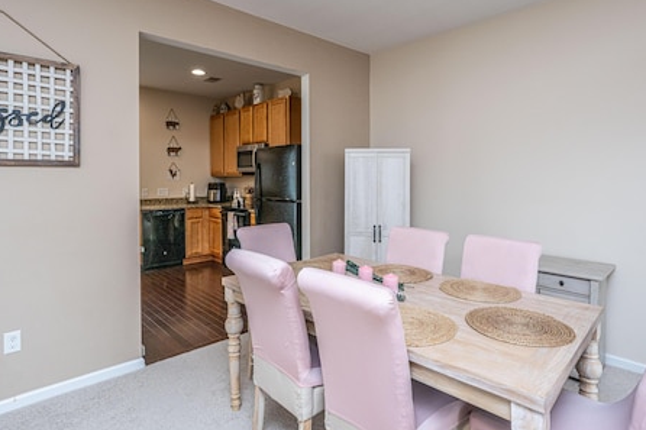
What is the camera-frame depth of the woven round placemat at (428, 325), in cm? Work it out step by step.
Edge pixels: (402, 325), (457, 325)
Actual size across the view: about 21.5 cm
Size in the image = 457 - 402 = 55 px
Focal length: about 390 px
Distance = focal length * actual size / size in the image = 390 * 21.5 / 55 = 152.5 cm
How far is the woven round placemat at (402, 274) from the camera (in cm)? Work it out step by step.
Edge pixels: (373, 267), (432, 278)
Actual size across the view: about 35.5 cm
Size in the image = sqrt((432 - 373)^2 + (278 - 267)^2) = 60 px
Distance = focal length * actual size / size in the image = 390 * 35.5 / 60 = 230.8 cm
